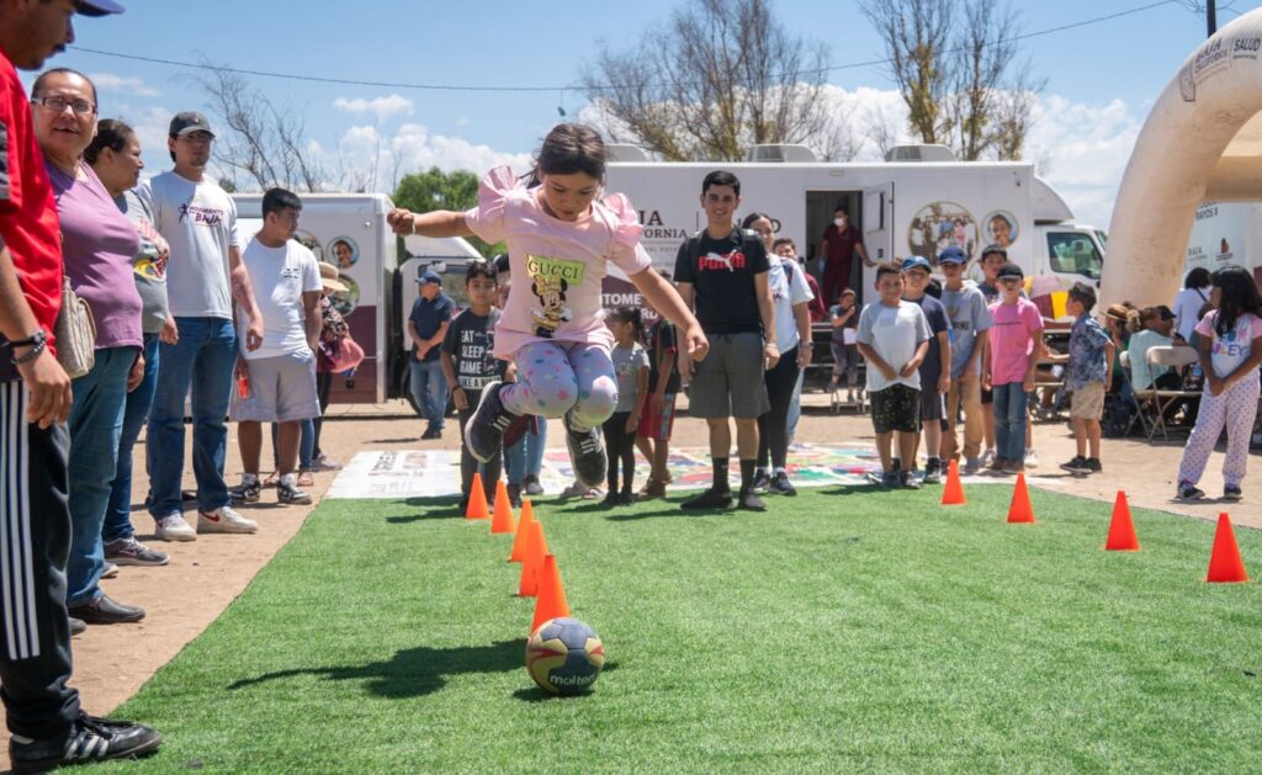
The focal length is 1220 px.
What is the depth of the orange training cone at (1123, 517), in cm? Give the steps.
Endpoints: (1121, 489), (1109, 551)
True size ~ 34.3 cm
Apparent size = sqrt((1121 - 1109)**2 + (551 - 489)**2) = 63 px
Distance = focal length * true size / apparent size = 1220 * 34.3 / 63 = 664.2 cm
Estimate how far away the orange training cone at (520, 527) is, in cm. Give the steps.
Endpoints: (529, 500), (515, 562)
True size ~ 34.1 cm
Apparent size = sqrt((529 - 515)**2 + (562 - 500)**2) = 64 px
Distance = focal length * true size / apparent size = 1220 * 34.1 / 64 = 650.0 cm
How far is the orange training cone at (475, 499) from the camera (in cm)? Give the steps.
Endpoints: (477, 472), (477, 519)
True size ~ 32.5 cm
Apparent size = 519 - 472 = 47 px
Distance = focal length * true size / apparent size = 1220 * 32.5 / 47 = 843.6 cm
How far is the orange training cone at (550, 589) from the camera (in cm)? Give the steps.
Endpoints: (549, 553), (536, 629)
True size ~ 28.8 cm
Apparent size = sqrt((549 - 536)**2 + (629 - 553)**2) = 77 px
Distance = focal length * true size / apparent size = 1220 * 28.8 / 77 = 456.3 cm
